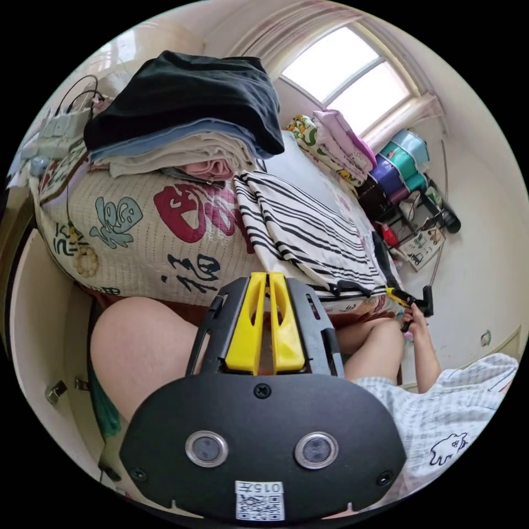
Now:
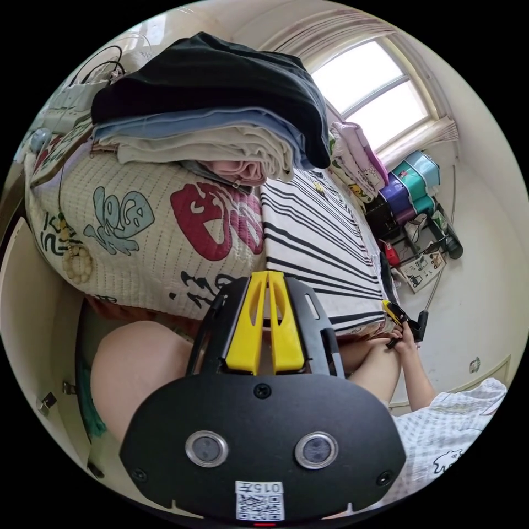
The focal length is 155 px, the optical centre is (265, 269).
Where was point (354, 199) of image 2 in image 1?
[344, 184]
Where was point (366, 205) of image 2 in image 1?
[357, 189]
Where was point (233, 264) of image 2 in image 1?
[207, 244]
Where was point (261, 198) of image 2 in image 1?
[235, 190]
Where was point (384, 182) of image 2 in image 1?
[372, 164]
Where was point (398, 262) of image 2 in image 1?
[397, 241]
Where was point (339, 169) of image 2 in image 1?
[325, 156]
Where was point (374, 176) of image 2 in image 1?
[360, 158]
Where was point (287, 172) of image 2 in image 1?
[250, 163]
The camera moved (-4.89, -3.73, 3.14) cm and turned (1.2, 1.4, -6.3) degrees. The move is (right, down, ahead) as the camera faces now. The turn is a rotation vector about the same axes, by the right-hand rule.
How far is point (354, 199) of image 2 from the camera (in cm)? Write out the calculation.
Match in image 1: (344, 184)
Lens distortion: too large to triangulate
Depth by eye: about 143.8 cm
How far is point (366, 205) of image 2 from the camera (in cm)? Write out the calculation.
Match in image 1: (357, 189)
Lens distortion: too large to triangulate
Depth by eye: about 171.2 cm
